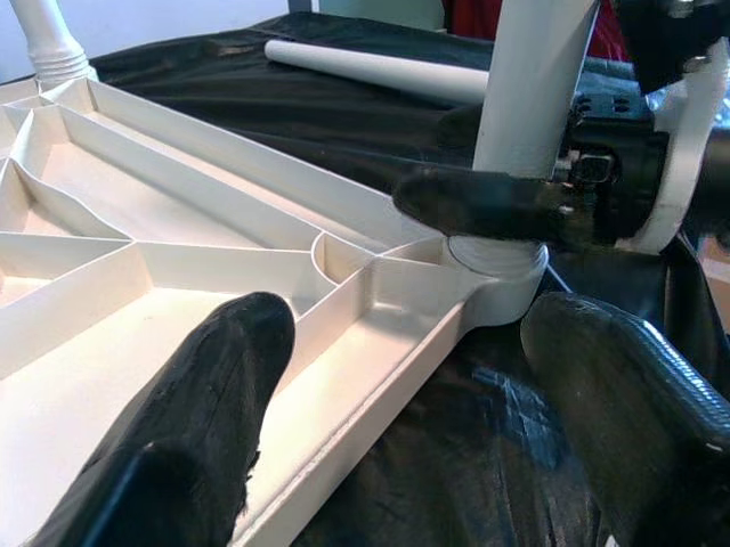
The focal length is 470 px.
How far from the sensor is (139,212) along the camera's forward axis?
0.297 m

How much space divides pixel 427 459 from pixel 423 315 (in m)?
0.070

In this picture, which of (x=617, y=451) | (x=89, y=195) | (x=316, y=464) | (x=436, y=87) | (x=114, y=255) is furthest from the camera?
(x=436, y=87)

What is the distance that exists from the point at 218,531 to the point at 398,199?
6.25 inches

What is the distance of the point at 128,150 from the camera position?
332mm

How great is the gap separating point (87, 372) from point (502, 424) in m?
0.174

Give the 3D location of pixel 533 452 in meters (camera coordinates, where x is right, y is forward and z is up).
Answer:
(0.064, 0.178, -0.070)

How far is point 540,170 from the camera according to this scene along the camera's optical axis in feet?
0.629

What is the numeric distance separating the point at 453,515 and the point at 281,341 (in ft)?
0.352

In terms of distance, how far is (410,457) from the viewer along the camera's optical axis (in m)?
0.176

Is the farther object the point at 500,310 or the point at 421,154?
the point at 421,154

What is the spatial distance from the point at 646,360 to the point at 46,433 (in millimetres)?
197

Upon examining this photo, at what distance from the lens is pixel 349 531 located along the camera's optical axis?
0.156m

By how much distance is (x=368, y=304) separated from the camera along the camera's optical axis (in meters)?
0.225

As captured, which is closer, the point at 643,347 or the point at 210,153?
the point at 643,347

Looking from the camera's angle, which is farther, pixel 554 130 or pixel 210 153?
pixel 210 153

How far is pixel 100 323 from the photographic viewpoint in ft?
0.710

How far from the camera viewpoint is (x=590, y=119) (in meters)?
0.172

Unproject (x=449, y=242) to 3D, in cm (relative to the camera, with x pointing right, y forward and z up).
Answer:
(4.0, 22.3, 1.4)

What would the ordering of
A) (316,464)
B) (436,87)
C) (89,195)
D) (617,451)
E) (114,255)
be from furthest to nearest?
(436,87) → (89,195) → (114,255) → (316,464) → (617,451)

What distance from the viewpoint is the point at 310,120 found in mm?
437

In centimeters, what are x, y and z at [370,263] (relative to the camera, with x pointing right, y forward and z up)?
(0.1, 21.8, 0.4)

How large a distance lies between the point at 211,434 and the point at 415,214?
155 millimetres
